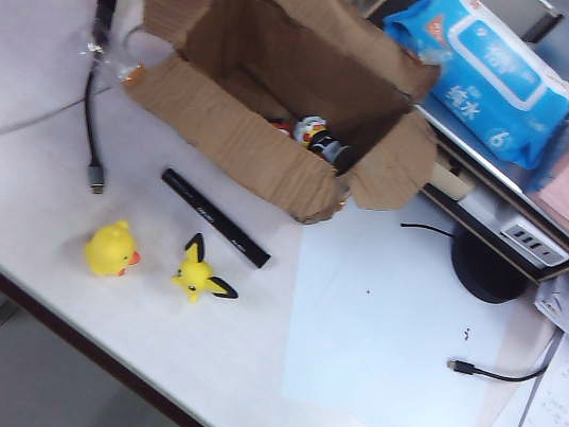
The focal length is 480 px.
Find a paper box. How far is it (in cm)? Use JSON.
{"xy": [241, 123], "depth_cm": 40.8}
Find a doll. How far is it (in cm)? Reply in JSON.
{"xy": [309, 131], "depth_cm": 50.4}
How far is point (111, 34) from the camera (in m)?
0.552
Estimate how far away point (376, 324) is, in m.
0.525
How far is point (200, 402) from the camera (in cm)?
42.8
